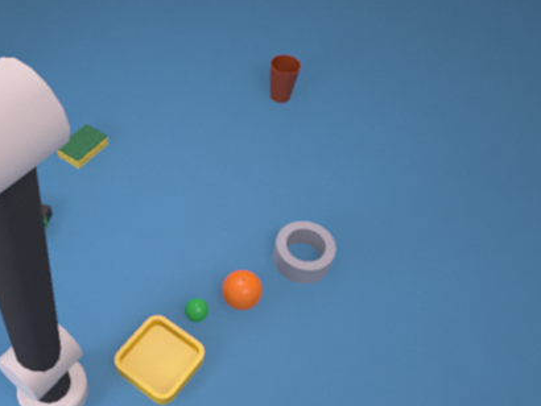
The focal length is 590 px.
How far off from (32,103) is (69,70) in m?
1.092

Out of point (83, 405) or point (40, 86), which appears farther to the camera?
point (83, 405)

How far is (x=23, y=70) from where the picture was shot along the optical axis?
420 mm

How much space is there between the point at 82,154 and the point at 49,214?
0.514 ft

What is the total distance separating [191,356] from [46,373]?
0.884 feet

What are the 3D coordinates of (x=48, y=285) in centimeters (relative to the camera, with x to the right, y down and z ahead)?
(-23.9, 8.9, 62.2)

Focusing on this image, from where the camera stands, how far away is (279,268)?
3.714 feet

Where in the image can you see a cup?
[283,81]

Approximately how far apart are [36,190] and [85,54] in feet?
3.556

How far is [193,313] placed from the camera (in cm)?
101.9

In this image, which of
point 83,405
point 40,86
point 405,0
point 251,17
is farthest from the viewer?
point 405,0

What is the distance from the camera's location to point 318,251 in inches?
46.27

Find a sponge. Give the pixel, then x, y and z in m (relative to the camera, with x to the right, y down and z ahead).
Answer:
(83,145), at (-0.397, -0.122, 1.241)

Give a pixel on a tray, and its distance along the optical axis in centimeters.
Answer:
(160,359), 99.4 centimeters

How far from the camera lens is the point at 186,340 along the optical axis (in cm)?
100.6

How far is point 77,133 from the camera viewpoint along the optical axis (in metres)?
1.260

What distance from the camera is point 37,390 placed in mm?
795

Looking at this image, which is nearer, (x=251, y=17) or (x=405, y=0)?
(x=251, y=17)

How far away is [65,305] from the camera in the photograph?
1.036 m

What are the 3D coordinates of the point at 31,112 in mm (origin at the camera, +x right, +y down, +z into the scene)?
(-171, -65, 414)
